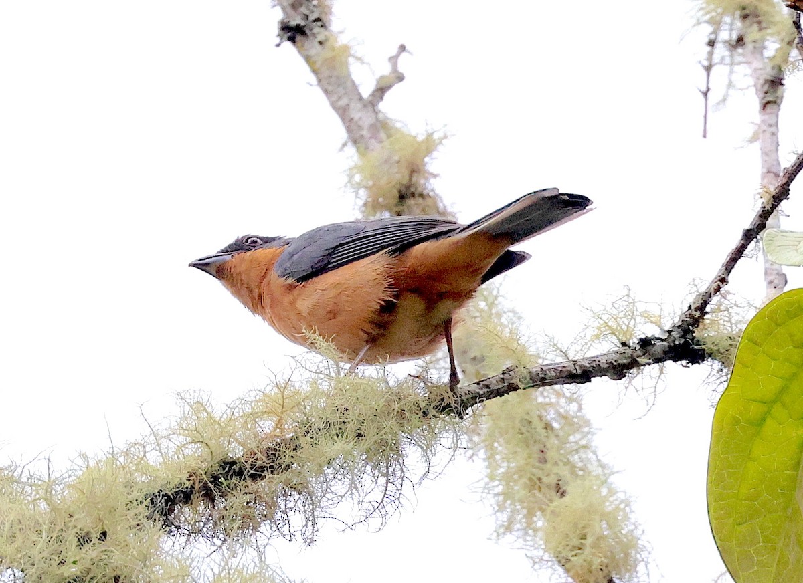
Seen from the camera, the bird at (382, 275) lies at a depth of 47.8 cm.
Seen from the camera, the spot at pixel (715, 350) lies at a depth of 43.4 cm.
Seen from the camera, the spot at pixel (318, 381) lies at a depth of 43.0 cm.
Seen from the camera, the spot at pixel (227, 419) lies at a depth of 41.8 cm.
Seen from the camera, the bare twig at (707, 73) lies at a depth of 55.6 cm.
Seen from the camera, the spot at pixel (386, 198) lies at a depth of 60.0 cm.
